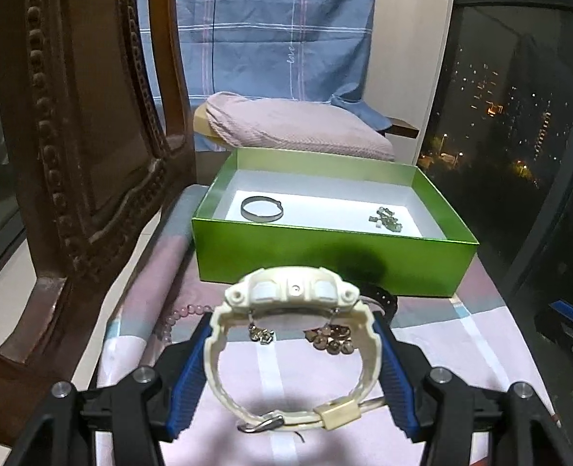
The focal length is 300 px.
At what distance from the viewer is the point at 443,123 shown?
3.687 feet

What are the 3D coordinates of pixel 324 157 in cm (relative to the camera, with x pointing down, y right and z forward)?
(-10.7, 5.3, 41.4)

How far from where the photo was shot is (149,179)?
257 millimetres

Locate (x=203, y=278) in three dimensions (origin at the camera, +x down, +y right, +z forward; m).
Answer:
(0.045, -0.082, 0.284)

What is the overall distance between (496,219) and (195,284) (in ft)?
3.205

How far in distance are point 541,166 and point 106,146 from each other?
98.3 cm

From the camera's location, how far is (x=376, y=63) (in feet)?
3.337

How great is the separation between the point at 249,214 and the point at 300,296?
0.296 metres

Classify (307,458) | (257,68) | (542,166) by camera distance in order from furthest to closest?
1. (257,68)
2. (542,166)
3. (307,458)

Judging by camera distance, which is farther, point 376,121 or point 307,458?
point 376,121

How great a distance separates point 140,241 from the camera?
0.238 m

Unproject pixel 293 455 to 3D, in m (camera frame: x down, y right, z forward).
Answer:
(0.144, 0.004, 0.155)

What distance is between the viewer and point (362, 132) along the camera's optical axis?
1.783 ft

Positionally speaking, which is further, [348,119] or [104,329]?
[348,119]

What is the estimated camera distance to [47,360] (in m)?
0.105

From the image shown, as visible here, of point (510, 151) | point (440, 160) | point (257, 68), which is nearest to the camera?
point (510, 151)

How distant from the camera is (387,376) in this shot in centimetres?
8.5

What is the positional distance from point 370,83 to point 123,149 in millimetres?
1111

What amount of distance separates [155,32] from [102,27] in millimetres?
150

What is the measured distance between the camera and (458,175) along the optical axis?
1.050 metres

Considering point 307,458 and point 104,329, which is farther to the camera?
point 104,329

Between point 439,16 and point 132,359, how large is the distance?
4.744 ft

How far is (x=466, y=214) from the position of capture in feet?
3.275
